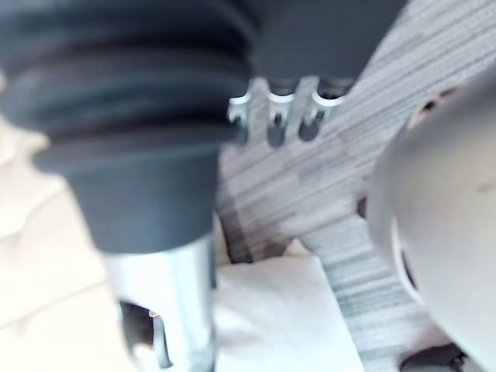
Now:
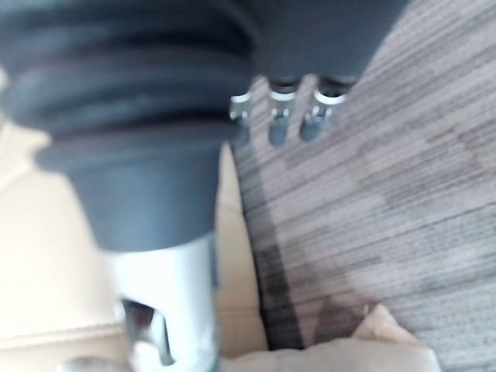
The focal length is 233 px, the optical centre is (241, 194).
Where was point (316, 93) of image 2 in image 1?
on the gripper
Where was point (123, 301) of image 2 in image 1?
on the gripper
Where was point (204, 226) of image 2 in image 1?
on the gripper
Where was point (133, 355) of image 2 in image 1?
on the gripper
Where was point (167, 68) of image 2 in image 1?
on the gripper
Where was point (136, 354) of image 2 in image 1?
on the gripper
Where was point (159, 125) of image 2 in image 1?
on the gripper
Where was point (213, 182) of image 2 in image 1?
on the gripper
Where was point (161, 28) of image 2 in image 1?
on the gripper
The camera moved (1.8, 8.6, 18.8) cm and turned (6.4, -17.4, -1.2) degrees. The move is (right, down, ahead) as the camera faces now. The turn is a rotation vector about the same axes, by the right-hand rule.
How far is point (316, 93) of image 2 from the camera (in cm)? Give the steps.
Same point in image 1: it moves with the camera, so can't triangulate
Estimated depth ≈ 12.4 cm
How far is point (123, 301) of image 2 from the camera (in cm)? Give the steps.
Same point in image 1: it moves with the camera, so can't triangulate
Estimated depth ≈ 7.5 cm
